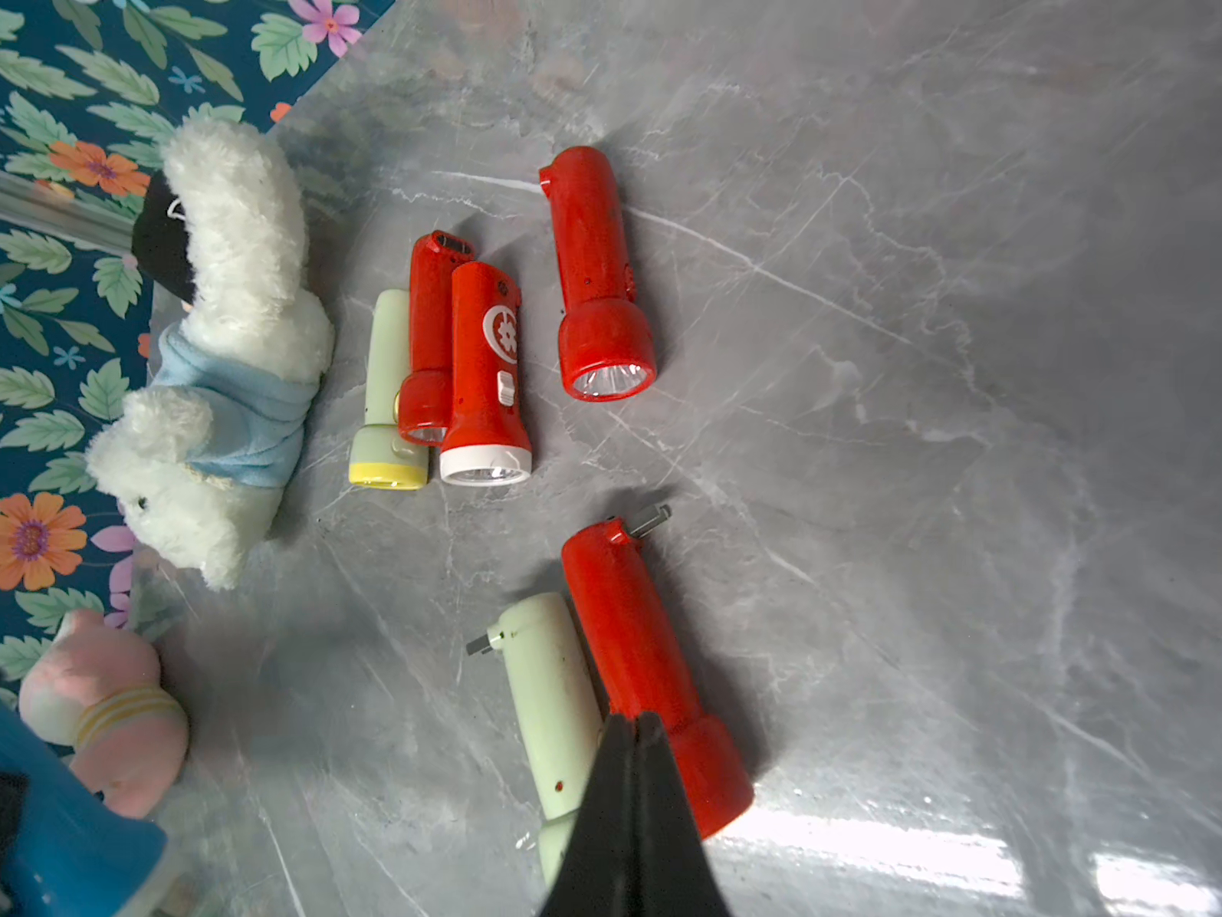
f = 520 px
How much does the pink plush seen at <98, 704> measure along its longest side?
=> 16cm
